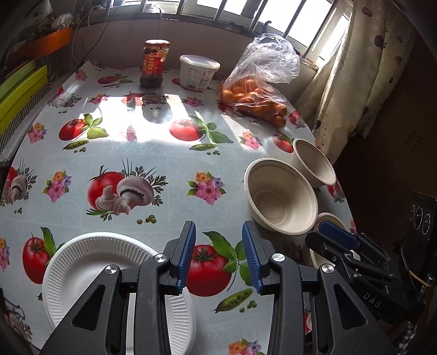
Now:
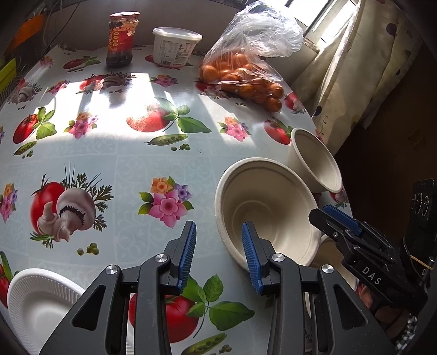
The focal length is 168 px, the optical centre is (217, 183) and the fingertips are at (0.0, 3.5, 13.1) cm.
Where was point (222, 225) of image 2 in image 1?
[247, 203]
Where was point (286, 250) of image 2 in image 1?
[293, 224]
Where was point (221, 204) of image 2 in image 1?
[246, 190]
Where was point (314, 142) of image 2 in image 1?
[312, 149]
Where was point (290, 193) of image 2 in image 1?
[294, 184]
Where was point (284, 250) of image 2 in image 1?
[291, 224]
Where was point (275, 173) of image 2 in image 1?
[282, 169]
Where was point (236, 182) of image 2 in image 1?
[254, 175]
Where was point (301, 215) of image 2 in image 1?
[304, 201]
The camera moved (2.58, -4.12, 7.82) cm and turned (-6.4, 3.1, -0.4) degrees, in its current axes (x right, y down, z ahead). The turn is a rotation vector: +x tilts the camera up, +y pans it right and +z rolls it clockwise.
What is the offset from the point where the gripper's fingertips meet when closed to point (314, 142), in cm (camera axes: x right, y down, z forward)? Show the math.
Match in image 1: (312, 149)
Lens distortion: too large to triangulate
Depth by eye ≈ 28.1 cm
Right of the camera ≈ 18.9 cm
Down from the camera ≈ -8.0 cm
Offset = (right, down, depth) - fingertips = (18.9, -8.0, 28.1) - (0.0, 3.5, 13.1) = (18.9, -11.5, 15.0) cm
Between the fingers? no
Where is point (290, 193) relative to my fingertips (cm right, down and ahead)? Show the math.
Match in image 1: (294, 184)
Lens distortion: small
With the camera's turn undone = (294, 184) rotated by (6.4, -3.1, 0.4) degrees = (284, 166)
Parallax in y = 166 - 193 = -27 px
Pixels from centre = 166 - 183 = -17 px
Depth = (focal length · move down - pixels from centre · move ahead) / parallax = (168 · (-4.12) - (-17) · 7.82) / (-27) = (-692.16 - (-132.94)) / (-27) = -559.22 / (-27) = 20.7 cm
Right of the camera ≈ 9.6 cm
Down from the camera ≈ 1.3 cm
Offset = (right, down, depth) - fingertips = (9.6, 1.3, 20.7) - (0.0, 3.5, 13.1) = (9.6, -2.2, 7.6) cm
Between the fingers? no
